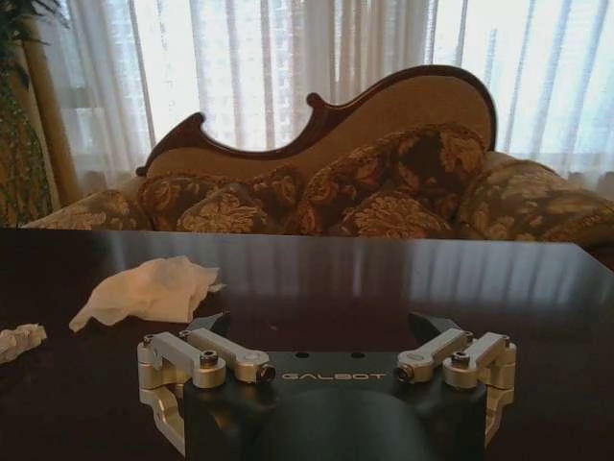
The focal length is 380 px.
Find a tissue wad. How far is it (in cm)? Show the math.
Pixel: (150, 289)
Endpoints: (89, 297), (224, 286)
Span in the image = √((224 - 89)² + (297 - 286)²) = 135 px
True span ≈ 14.6 cm
Depth = focal length · true span / span in the image = 380 · 14.6 / 135 = 41.1 cm
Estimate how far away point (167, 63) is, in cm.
225.4
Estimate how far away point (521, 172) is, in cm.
129.7
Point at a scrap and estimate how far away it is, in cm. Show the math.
Pixel: (20, 339)
Endpoints: (17, 327), (24, 352)
Span in the image = √((24 - 17)² + (352 - 327)²) = 26 px
True span ≈ 2.4 cm
Depth = focal length · true span / span in the image = 380 · 2.4 / 26 = 35.1 cm
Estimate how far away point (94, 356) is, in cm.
34.6
